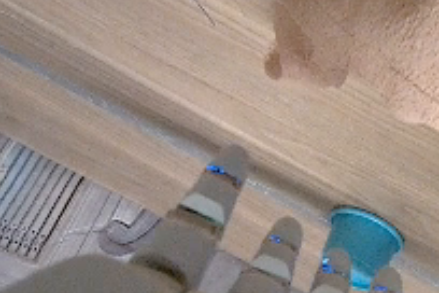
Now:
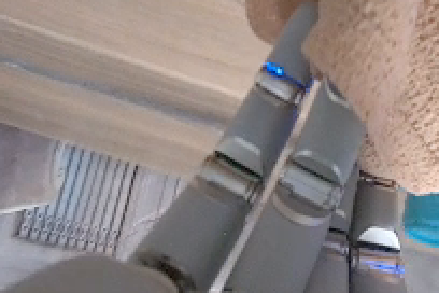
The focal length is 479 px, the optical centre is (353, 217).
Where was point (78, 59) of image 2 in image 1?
[55, 49]
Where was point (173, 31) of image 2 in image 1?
[148, 35]
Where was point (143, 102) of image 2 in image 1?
[105, 104]
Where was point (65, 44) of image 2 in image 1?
[47, 32]
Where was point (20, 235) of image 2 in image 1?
out of view
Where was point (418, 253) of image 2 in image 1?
out of view
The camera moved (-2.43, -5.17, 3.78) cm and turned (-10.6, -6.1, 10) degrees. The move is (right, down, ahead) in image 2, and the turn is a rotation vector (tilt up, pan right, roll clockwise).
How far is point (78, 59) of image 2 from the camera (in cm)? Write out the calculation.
Match in image 1: (55, 49)
Lens distortion: small, but non-square pixels can throw off triangulation
Estimated depth: about 36.6 cm
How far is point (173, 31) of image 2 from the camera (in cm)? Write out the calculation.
Match in image 1: (148, 35)
Lens distortion: small, but non-square pixels can throw off triangulation
Estimated depth: about 28.5 cm
